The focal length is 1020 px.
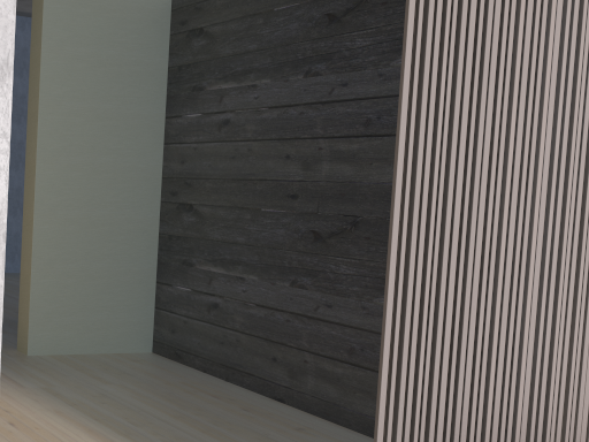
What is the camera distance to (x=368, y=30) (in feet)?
14.8

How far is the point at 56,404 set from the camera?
4559mm

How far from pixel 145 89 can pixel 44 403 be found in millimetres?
2260

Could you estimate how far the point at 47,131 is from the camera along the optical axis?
5.81m

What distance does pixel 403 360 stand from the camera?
108 inches

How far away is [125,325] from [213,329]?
2.62 feet

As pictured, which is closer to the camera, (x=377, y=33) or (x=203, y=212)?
(x=377, y=33)

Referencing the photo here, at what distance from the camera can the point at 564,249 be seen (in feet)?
10.0

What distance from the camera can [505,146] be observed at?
293 cm

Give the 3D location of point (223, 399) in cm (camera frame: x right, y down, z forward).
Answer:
(-35, 87, 493)

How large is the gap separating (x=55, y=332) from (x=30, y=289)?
0.98ft

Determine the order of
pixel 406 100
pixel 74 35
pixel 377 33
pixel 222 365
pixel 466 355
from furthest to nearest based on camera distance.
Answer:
pixel 74 35 > pixel 222 365 > pixel 377 33 > pixel 466 355 > pixel 406 100

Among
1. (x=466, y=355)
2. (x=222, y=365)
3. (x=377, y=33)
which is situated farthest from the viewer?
(x=222, y=365)

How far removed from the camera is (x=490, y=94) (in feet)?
9.40

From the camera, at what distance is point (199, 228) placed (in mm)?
5764

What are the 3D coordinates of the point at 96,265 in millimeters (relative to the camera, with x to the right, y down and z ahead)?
(-1177, 262, 6005)

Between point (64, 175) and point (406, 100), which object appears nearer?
point (406, 100)

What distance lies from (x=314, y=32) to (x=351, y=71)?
0.38 metres

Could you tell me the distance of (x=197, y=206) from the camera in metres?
5.80

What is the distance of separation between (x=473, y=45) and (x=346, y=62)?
72.5 inches

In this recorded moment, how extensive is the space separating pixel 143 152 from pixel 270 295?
1531 mm

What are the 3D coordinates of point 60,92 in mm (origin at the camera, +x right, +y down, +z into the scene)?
(-1340, -733, 5838)
